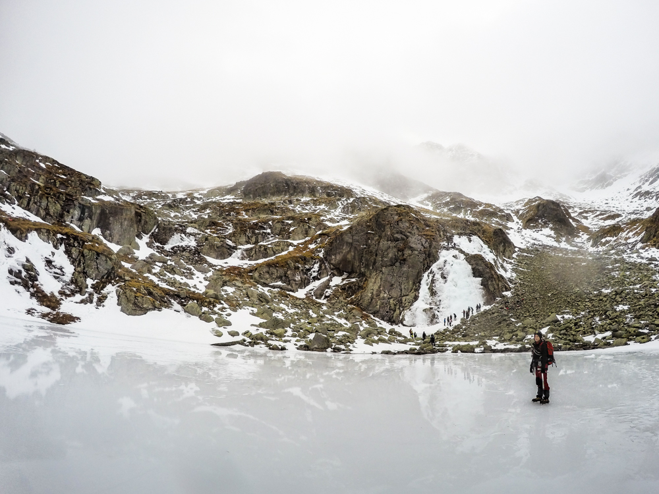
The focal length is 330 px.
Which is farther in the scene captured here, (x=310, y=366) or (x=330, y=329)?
(x=330, y=329)

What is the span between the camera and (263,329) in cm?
2716

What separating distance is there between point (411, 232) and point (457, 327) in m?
15.3

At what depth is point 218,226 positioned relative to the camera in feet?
204

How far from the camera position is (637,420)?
269 inches

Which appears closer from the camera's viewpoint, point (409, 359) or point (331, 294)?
point (409, 359)

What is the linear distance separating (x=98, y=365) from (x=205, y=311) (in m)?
16.7

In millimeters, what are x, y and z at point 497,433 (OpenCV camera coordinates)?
(3412, 3801, 6680)

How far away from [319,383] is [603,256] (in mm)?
52510

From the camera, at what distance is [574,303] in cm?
3156

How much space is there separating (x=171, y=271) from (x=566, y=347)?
35.8 metres

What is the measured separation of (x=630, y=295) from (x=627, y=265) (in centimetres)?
1338

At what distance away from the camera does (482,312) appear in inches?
1364

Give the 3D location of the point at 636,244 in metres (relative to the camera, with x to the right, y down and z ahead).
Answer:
(43.30, -0.32, 46.25)

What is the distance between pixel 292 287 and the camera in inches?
1702

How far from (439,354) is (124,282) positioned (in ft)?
86.6

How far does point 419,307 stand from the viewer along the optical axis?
121 feet

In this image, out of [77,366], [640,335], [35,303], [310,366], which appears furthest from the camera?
[35,303]

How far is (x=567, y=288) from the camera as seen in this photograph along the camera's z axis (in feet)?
121

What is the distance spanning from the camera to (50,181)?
4184 cm

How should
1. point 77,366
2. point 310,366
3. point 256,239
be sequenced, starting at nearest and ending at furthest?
point 77,366 < point 310,366 < point 256,239

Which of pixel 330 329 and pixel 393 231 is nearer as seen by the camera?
pixel 330 329

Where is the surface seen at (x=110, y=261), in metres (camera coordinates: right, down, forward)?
(-19.58, 1.33, 29.34)
